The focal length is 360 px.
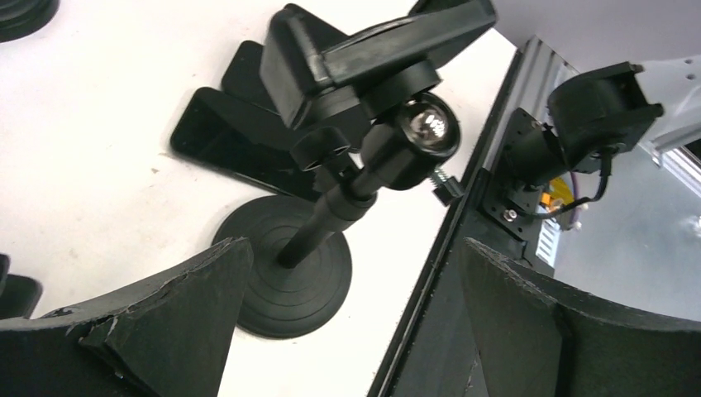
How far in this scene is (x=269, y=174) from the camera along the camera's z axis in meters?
0.305

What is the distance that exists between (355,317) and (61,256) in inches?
8.31

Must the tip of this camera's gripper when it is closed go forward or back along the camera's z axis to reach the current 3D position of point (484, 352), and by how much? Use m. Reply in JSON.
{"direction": "back", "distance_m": 0.032}

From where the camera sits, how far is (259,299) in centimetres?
25.9

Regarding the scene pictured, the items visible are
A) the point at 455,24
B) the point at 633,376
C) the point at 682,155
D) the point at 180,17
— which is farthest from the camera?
the point at 682,155

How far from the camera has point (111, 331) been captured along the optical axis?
6.6cm

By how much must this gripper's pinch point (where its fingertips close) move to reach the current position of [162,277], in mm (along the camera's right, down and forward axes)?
(-51, 2, -52)

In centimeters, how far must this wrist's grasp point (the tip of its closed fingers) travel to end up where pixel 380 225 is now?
19.0

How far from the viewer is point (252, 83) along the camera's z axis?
33.1 centimetres

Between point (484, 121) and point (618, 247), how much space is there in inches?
9.66

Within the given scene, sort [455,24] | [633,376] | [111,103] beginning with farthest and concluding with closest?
[111,103]
[455,24]
[633,376]

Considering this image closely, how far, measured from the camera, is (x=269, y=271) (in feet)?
0.880

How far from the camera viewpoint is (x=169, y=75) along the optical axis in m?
0.310

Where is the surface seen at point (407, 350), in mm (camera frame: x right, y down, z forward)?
(44, 125, 302)

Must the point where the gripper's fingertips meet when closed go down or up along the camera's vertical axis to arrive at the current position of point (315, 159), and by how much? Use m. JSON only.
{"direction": "up", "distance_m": 0.037}

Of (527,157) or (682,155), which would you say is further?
(682,155)

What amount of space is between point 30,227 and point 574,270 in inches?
20.06

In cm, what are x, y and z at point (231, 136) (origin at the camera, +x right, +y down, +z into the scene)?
(-10.5, -5.5, 30.3)

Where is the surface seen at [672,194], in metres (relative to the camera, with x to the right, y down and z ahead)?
(0.515, -0.011, 0.575)

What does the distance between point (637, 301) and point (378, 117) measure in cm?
49.9

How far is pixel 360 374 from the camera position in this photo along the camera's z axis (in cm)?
27.9

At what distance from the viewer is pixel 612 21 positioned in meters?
0.540

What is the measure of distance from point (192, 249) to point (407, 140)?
0.214 metres

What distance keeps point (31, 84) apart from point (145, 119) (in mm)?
79

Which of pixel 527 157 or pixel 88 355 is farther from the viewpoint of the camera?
pixel 527 157

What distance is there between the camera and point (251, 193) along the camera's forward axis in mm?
299

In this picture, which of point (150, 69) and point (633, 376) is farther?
point (150, 69)
